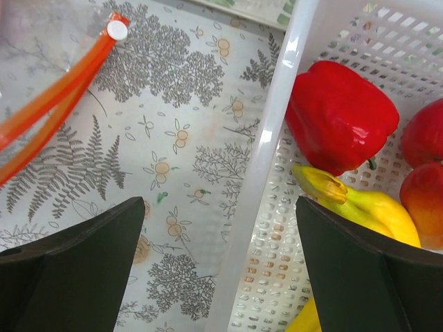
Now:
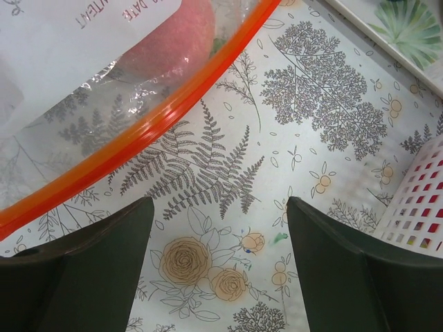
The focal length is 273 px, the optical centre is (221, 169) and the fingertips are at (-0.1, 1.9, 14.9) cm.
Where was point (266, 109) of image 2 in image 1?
[104, 94]
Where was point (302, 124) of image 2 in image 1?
[141, 95]
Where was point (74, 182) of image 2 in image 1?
out of view
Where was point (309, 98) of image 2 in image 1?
[139, 69]
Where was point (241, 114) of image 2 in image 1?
[84, 107]
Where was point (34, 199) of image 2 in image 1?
out of view
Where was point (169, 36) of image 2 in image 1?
out of view
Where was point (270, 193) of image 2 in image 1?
[137, 163]
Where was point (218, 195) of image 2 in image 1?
[92, 182]
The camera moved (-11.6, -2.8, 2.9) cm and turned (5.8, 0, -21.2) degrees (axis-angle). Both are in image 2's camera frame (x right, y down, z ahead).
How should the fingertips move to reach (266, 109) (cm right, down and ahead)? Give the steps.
Same point in image 1: (104, 94)
Lens distortion: small
With the camera's turn undone = (104, 94) rotated by (-5.8, 0, 21.2) degrees = (136, 87)
Parallax in x = 136 - 266 = -130 px
Pixels from centre = 136 - 221 = -85 px
Depth = (focal length · move right - pixels from centre · move ahead) / parallax = (273 · (-11.6) - (-85) · 2.9) / (-130) = (-3166.8 - (-246.5)) / (-130) = -2920.3 / (-130) = 22.5 cm
Right of the camera = (x - centre x) · depth / focal length = (266 - 221) · 22.5 / 273 = 3.7 cm
Down from the camera = (y - centre y) · depth / focal length = (109 - 169) · 22.5 / 273 = -4.9 cm
From the fingertips = (right, down, depth) - fingertips = (3.7, -4.9, 22.5) - (-0.1, 1.9, 14.9) = (3.8, -6.8, 7.6) cm
Between the fingers? no
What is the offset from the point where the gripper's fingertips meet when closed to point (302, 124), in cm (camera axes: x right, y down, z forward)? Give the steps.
Same point in image 1: (141, 95)
Lens distortion: small
With the camera's turn undone = (141, 95) rotated by (-5.8, 0, 21.2) degrees = (169, 100)
Parallax in x = 169 - 302 = -133 px
Pixels from centre = 169 - 221 = -52 px
Depth = (focal length · move right - pixels from centre · move ahead) / parallax = (273 · (-11.6) - (-52) · 2.9) / (-133) = (-3166.8 - (-150.8)) / (-133) = -3016 / (-133) = 22.7 cm
Right of the camera = (x - centre x) · depth / focal length = (302 - 221) · 22.7 / 273 = 6.7 cm
Down from the camera = (y - centre y) · depth / focal length = (124 - 169) · 22.7 / 273 = -3.7 cm
From the fingertips = (right, down, depth) - fingertips = (6.7, -3.7, 22.7) - (-0.1, 1.9, 14.9) = (6.8, -5.6, 7.8) cm
Between the fingers? no
